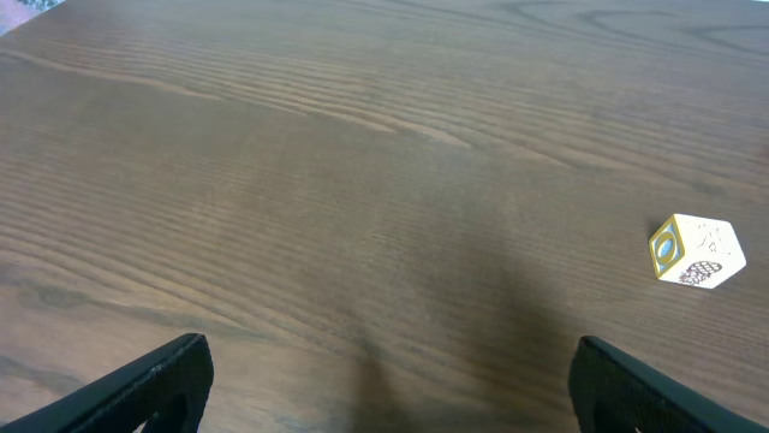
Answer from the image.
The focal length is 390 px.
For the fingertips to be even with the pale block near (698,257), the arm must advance 4 in.
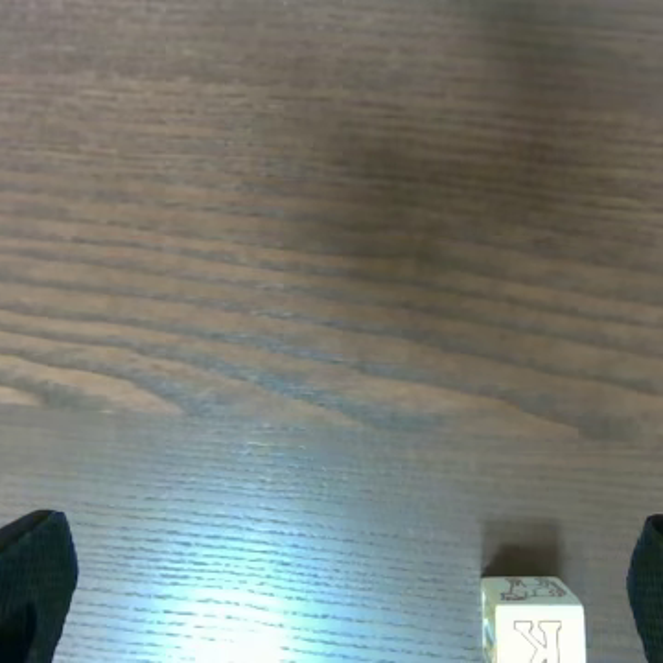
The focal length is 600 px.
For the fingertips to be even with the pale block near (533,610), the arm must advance 3 in.
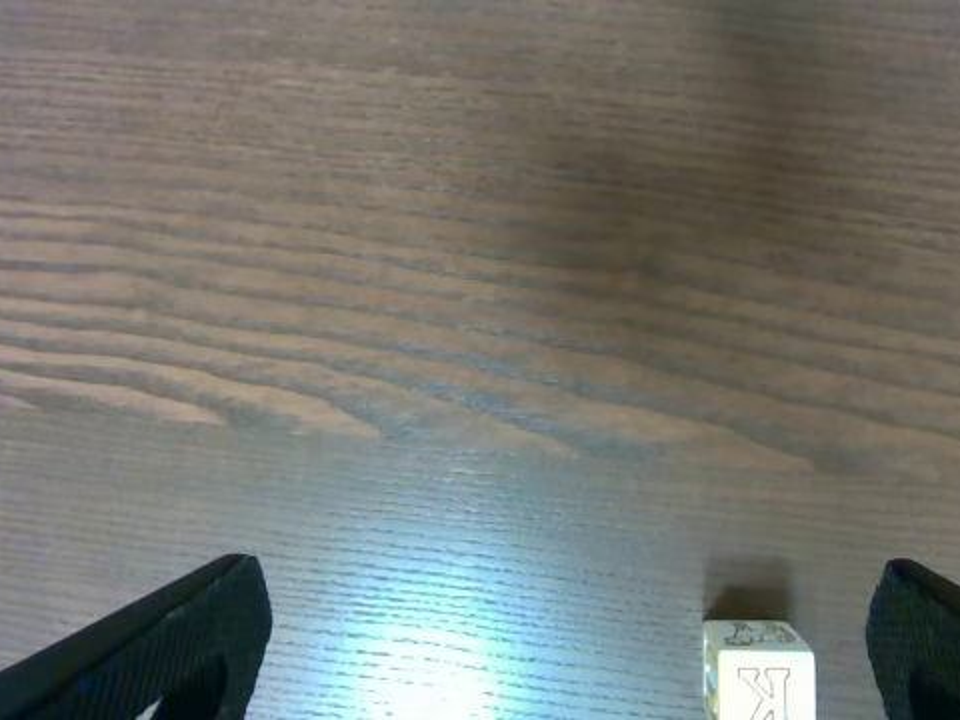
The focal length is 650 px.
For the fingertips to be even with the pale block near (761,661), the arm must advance 3 in.
